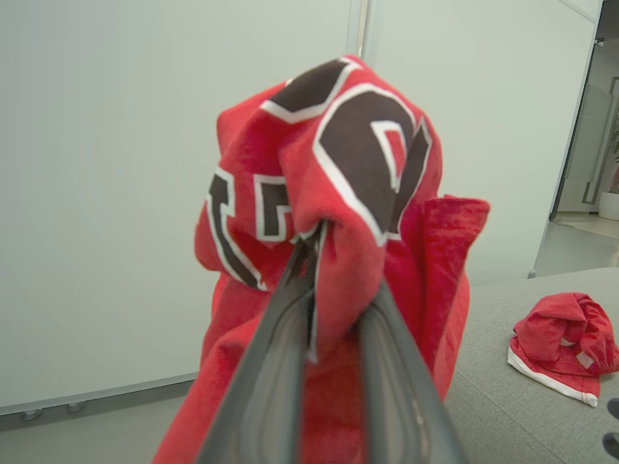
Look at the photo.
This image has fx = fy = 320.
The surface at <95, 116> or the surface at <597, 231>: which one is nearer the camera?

the surface at <95, 116>

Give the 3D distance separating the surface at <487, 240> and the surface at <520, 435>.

0.858 metres

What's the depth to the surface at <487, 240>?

1.127 metres

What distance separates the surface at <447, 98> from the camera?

0.885 metres

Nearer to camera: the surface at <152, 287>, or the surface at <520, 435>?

the surface at <520, 435>

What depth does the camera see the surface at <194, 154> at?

0.659 metres

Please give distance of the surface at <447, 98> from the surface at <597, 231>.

4.141 metres

